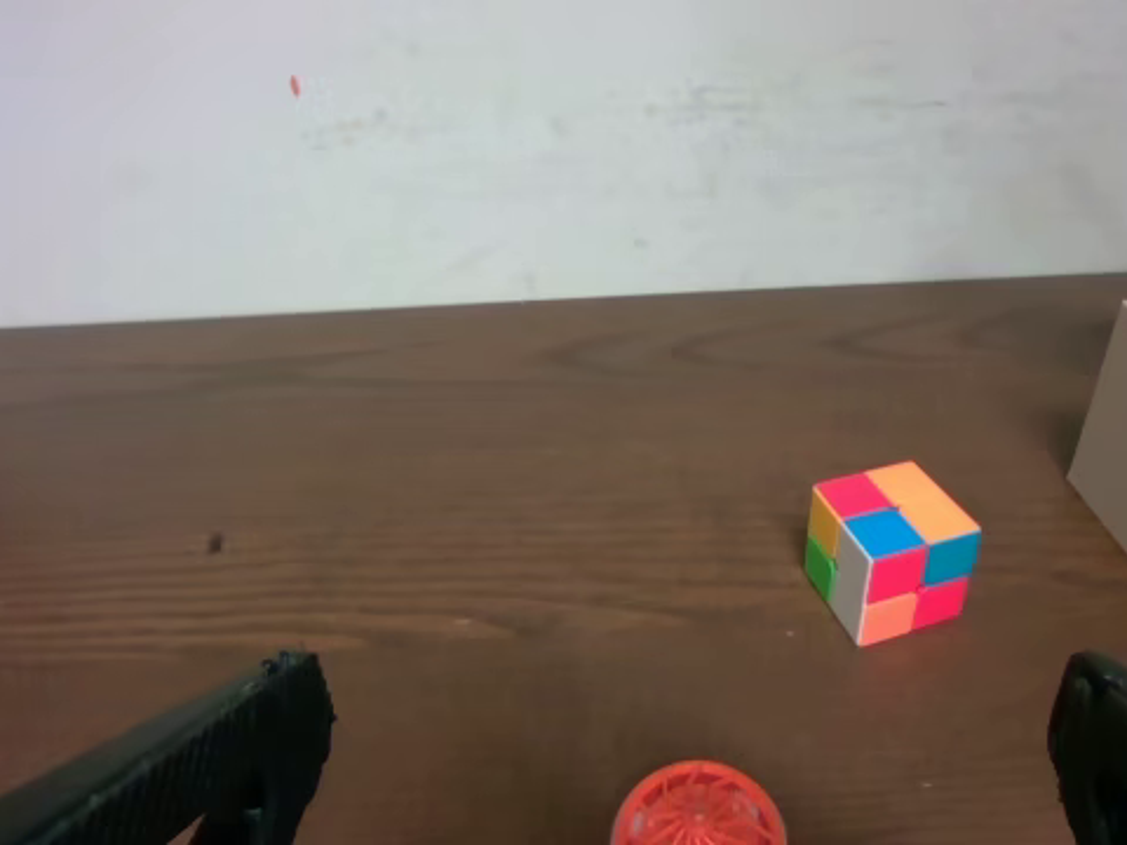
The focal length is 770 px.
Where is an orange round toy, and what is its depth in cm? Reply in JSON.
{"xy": [700, 806], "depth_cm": 22.9}
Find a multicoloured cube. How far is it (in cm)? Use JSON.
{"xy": [893, 538], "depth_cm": 29.1}
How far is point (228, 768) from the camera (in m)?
0.078
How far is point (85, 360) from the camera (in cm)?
54.2
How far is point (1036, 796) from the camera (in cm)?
25.5
